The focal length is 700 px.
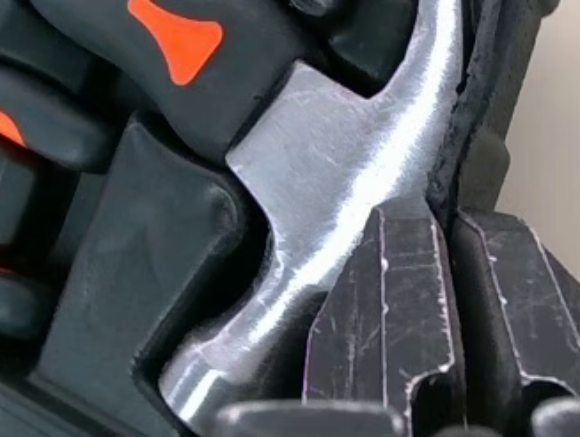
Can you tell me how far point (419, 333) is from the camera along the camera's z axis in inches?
2.59

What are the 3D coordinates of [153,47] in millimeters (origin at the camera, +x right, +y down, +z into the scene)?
(-25, -31, 133)

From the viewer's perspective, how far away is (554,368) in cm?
6.1

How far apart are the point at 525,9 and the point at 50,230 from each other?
10.9cm

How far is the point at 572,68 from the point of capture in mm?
129

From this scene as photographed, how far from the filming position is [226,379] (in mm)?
108

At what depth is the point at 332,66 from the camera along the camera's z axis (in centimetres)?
11.5

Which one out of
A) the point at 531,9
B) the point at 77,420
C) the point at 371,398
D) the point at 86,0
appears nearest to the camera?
the point at 371,398

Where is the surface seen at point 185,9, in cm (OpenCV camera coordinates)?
(-1.9, -3.8, 12.9)

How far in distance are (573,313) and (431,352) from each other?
0.62 inches

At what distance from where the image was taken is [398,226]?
0.089 metres

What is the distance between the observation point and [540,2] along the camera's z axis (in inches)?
3.87

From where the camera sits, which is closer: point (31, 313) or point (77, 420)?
point (77, 420)

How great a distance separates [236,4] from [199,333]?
55mm

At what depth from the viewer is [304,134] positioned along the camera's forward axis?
109 millimetres

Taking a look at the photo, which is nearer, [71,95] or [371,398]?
[371,398]

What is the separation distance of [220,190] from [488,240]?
5.0 centimetres
